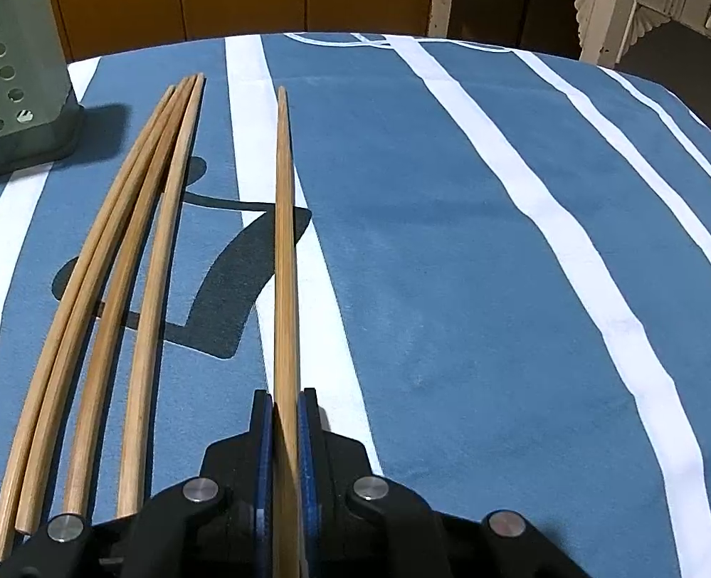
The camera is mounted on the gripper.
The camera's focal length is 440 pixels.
A straight line from the surface at column 551, row 411 to the surface at column 439, row 181 would be 0.120 metres long.
The picture puts the surface at column 67, row 407 at a depth of 0.116 metres.
From the look of it, the surface at column 551, row 411 is 0.139 metres from the camera.
